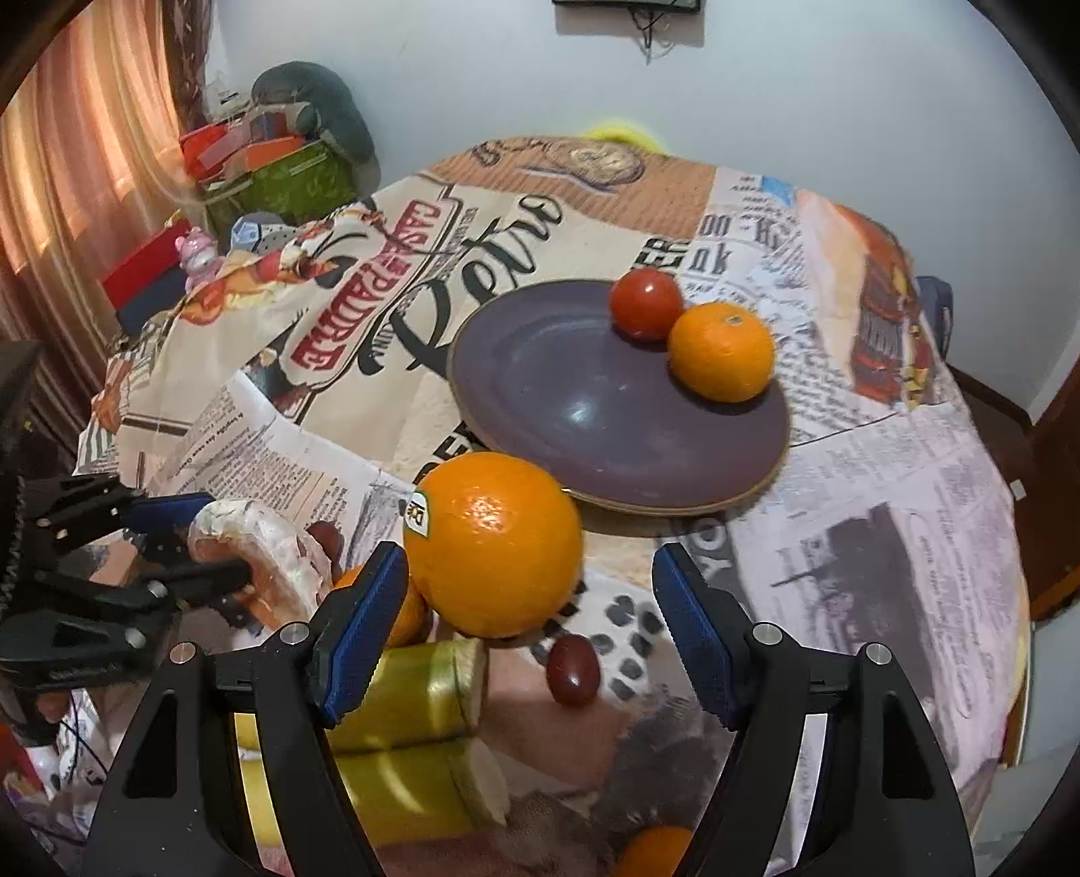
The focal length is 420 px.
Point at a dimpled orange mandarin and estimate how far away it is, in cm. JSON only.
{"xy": [497, 564], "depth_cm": 12.0}
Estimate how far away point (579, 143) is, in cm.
45.3
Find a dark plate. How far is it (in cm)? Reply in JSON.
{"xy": [545, 382], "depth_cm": 23.2}
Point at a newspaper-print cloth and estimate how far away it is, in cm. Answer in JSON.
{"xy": [879, 531], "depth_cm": 16.2}
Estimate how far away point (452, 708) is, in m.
0.112
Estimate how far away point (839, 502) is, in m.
0.176
